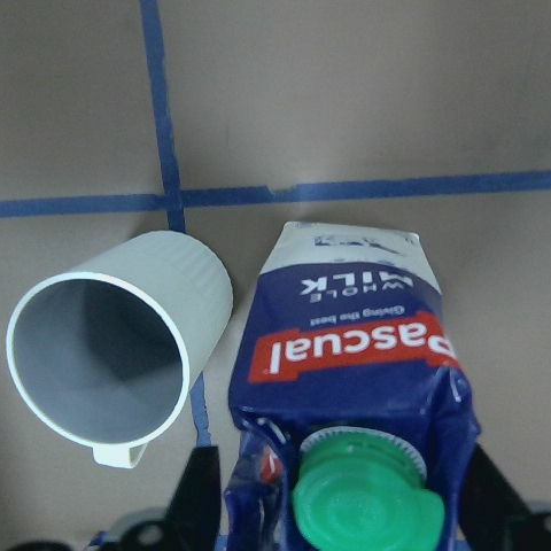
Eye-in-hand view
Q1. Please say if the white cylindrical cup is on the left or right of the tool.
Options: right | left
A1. left

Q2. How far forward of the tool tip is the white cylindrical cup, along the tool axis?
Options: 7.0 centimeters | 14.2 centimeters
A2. 14.2 centimeters

